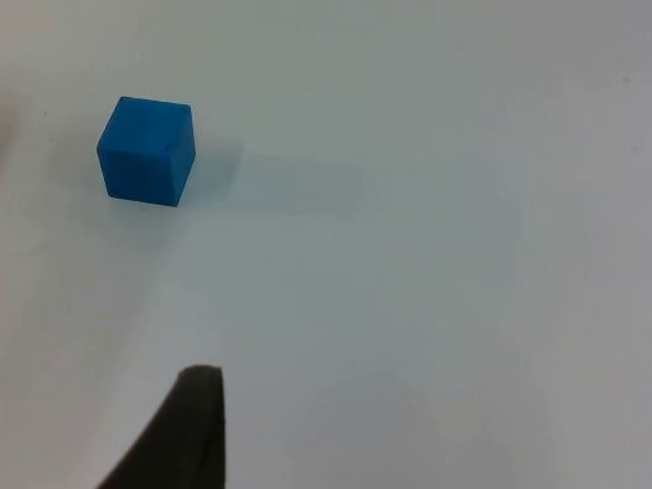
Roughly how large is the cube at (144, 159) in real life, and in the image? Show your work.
True size ≈ 6.8 cm
Endpoints: (139, 202), (153, 101)
Size in pixels = √((153 - 139)² + (202 - 101)²) = 102 px
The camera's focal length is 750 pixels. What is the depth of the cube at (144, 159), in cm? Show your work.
Depth = focal length × true size / size in pixels = 750 × 6.8 / 102 = 50.0 cm
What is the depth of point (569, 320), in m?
0.44
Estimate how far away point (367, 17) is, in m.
0.64
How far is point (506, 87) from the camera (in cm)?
57.9
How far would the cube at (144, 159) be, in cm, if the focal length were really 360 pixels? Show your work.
Depth = focal length × true size / size in pixels = 360 × 6.8 / 102 = 24.0 cm
